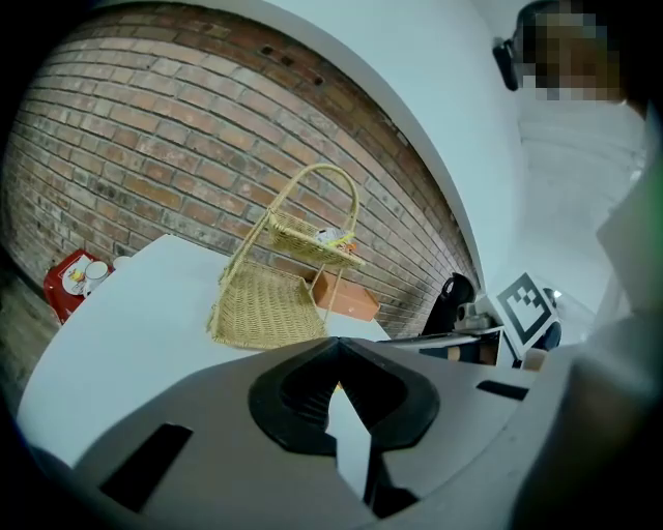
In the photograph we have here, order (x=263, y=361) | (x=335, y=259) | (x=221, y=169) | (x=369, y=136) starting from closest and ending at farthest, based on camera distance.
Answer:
(x=263, y=361) < (x=335, y=259) < (x=221, y=169) < (x=369, y=136)

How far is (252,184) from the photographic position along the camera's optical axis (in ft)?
1.29

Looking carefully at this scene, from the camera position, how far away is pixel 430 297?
1153 mm

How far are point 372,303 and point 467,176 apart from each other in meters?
0.73

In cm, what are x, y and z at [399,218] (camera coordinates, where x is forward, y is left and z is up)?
(65.9, -29.6, 20.1)

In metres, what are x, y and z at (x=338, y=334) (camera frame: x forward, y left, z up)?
(0.413, -0.013, -0.199)

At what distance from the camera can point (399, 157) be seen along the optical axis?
523 millimetres

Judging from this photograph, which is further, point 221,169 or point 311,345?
point 221,169

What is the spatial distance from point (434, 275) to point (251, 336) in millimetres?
1177

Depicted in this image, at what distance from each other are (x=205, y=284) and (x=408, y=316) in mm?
1262

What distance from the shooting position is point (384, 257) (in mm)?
726

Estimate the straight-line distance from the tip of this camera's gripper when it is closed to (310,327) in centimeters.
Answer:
25.6

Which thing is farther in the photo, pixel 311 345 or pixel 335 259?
pixel 335 259

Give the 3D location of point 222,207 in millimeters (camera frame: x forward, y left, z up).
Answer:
(384, 322, 163)

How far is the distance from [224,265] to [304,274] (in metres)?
0.28

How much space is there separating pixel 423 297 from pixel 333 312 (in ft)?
2.96

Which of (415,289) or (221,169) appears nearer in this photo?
(221,169)

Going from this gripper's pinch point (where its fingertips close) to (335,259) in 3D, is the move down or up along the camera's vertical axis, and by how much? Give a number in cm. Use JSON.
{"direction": "up", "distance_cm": 6.0}

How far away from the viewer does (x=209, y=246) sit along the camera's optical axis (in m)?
0.41

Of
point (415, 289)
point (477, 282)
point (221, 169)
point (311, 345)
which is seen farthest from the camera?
point (477, 282)

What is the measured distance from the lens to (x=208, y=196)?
354 millimetres

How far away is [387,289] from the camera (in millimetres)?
848

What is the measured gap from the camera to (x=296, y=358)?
2.72 inches

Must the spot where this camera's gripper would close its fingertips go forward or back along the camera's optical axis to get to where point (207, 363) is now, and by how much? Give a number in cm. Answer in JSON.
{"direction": "forward", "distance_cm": 5.7}

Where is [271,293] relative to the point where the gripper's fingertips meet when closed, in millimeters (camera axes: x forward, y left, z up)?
(273, 166, -23)

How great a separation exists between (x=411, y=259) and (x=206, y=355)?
914 millimetres

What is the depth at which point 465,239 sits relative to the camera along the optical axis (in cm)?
91.1
